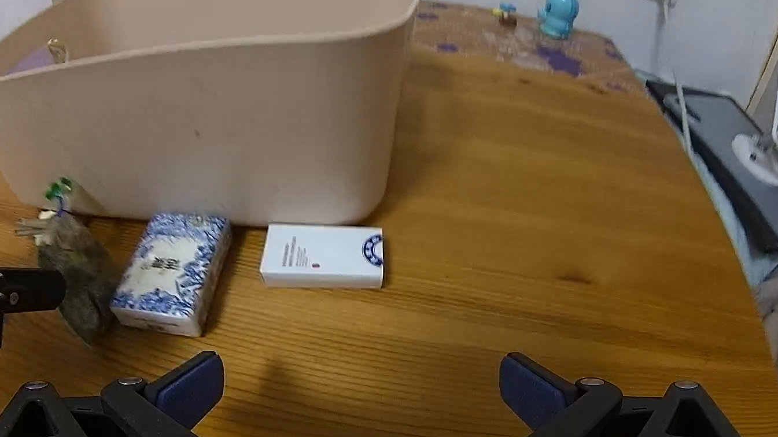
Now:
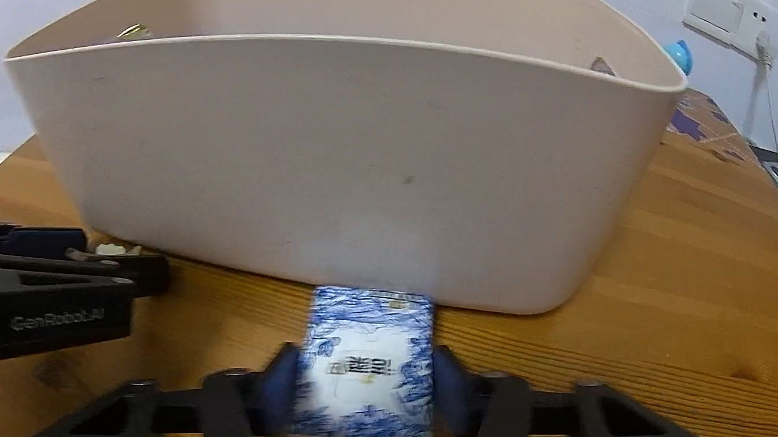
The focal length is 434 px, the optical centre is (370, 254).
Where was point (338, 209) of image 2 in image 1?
[174, 163]
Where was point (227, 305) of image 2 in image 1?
[125, 247]
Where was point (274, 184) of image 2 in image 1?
[132, 152]
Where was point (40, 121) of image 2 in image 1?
out of view
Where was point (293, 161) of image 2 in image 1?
[138, 135]
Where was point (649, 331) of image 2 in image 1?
[468, 241]
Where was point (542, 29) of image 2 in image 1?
out of view
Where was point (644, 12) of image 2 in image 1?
out of view
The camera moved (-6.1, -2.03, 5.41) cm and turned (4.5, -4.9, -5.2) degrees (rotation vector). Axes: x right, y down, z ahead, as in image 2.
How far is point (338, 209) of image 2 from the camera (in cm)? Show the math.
Match in image 1: (174, 163)
Lens distortion: too large to triangulate
Depth ≈ 13.9 cm
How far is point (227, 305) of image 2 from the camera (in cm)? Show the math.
Match in image 1: (125, 247)
Lens distortion: too large to triangulate
Depth ≈ 18.2 cm
